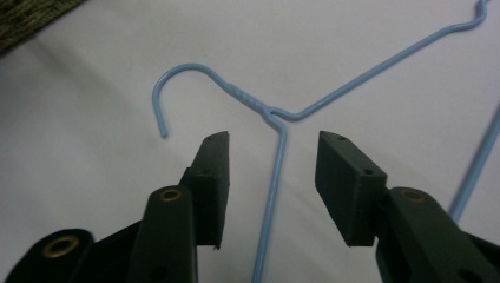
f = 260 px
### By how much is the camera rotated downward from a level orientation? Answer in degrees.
67

